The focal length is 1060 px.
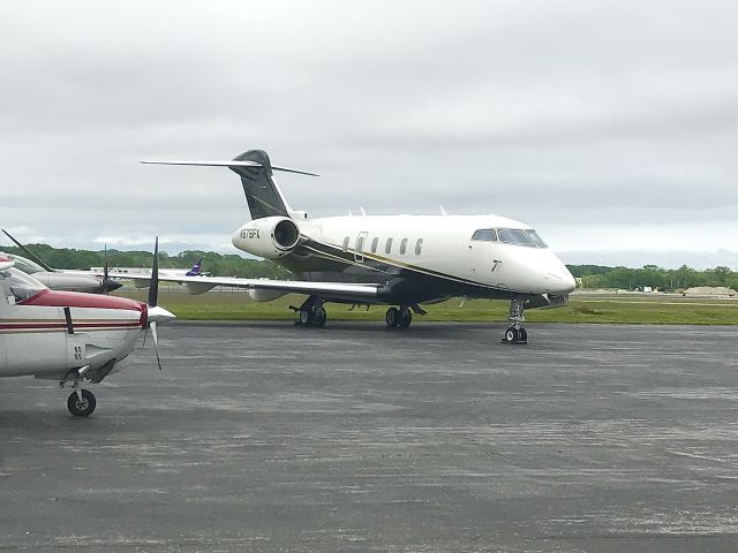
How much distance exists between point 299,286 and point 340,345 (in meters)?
6.63

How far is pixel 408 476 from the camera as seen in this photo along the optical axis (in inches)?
389

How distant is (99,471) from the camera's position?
32.4ft

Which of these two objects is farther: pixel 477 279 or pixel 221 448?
pixel 477 279

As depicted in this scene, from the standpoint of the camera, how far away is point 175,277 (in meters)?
34.1

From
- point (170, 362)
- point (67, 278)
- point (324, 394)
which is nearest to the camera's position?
point (324, 394)

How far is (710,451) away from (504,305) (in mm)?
41301

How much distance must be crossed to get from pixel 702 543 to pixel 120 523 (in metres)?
4.24

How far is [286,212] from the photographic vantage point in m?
39.1

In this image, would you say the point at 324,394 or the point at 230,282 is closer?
the point at 324,394

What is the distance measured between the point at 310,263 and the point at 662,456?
25973 millimetres

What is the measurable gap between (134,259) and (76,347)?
126ft

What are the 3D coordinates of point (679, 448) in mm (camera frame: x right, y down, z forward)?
(3454, 1916, 11727)

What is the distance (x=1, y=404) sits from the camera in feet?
48.0

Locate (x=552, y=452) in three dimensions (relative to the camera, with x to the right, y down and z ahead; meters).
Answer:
(1.98, 1.89, 11.37)

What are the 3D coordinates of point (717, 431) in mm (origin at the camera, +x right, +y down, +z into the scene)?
(4329, 1925, 13094)

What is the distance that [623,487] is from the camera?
9477 mm

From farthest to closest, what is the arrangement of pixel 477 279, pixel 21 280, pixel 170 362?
pixel 477 279 > pixel 170 362 > pixel 21 280

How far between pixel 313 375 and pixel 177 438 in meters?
7.26

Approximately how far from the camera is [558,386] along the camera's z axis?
58.6 feet

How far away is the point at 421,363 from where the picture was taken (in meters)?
21.7

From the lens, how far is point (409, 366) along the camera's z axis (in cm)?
2092

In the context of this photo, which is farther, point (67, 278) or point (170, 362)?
point (67, 278)
